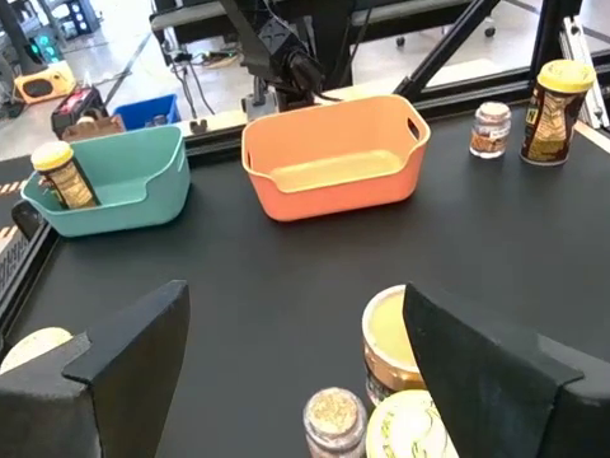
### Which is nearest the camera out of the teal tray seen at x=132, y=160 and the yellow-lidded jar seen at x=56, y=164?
yellow-lidded jar

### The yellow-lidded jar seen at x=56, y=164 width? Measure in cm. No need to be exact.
4

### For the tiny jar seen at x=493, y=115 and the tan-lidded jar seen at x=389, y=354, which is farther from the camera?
tiny jar

